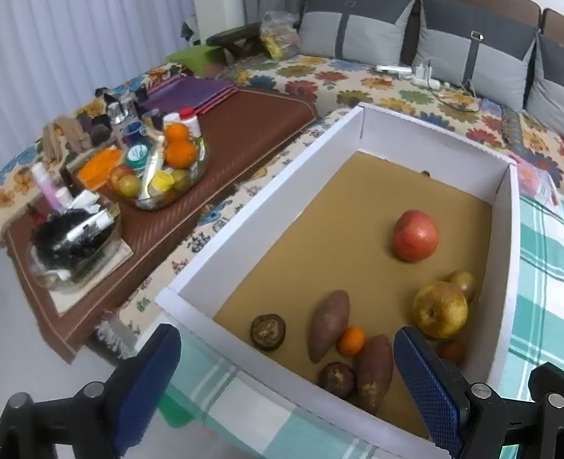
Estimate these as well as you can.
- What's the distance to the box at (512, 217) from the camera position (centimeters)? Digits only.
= 31.2
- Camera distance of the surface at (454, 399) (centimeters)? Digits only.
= 6.3
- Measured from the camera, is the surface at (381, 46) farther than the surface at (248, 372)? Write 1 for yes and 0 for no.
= 1
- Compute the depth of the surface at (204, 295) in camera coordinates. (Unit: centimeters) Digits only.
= 31.5
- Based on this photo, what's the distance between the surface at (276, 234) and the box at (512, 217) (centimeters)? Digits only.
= 33.5
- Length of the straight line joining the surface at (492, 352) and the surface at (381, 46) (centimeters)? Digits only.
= 139.1
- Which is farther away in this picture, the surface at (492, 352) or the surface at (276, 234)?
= surface at (276, 234)
